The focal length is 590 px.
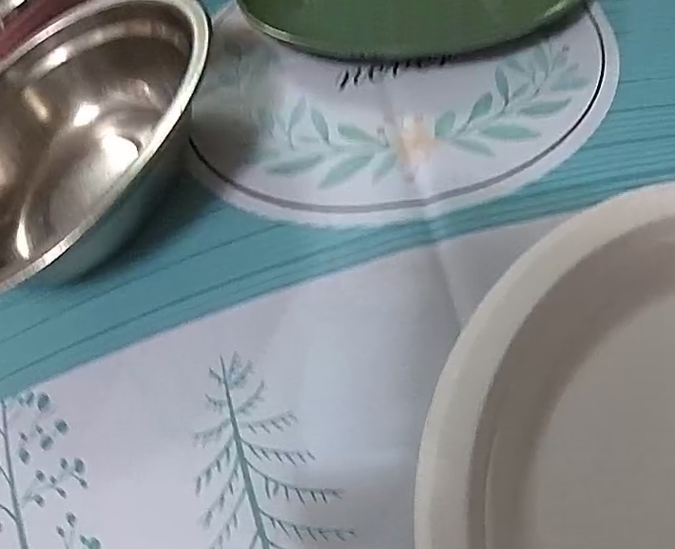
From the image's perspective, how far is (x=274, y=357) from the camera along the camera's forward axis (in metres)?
0.19

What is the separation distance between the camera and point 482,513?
0.14 m

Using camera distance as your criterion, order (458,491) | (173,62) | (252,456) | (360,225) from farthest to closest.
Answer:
(173,62)
(360,225)
(252,456)
(458,491)

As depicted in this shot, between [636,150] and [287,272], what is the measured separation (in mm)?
138

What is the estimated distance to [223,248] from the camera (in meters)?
0.22

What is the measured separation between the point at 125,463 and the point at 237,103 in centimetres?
15.3

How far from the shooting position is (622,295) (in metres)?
0.17

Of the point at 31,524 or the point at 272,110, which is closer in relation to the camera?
the point at 31,524

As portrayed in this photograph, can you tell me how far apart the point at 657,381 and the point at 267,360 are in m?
0.13

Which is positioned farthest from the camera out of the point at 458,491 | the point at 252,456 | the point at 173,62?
the point at 173,62

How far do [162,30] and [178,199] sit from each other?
3.03 inches

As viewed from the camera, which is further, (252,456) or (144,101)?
(144,101)

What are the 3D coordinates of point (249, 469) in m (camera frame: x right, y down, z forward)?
(-0.029, 0.059, 0.176)

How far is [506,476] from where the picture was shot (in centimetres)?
15.2

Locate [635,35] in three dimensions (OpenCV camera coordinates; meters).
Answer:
(0.127, -0.120, 0.235)

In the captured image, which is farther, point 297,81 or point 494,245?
point 297,81

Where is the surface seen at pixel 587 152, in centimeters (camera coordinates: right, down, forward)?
(9.0, -5.0, 20.6)

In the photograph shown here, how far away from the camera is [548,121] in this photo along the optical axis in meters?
0.22

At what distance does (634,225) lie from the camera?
0.549ft

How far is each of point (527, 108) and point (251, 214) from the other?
0.11m

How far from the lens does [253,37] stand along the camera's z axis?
27.4cm

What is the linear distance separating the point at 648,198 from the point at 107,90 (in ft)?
0.78

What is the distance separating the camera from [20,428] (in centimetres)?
20.4
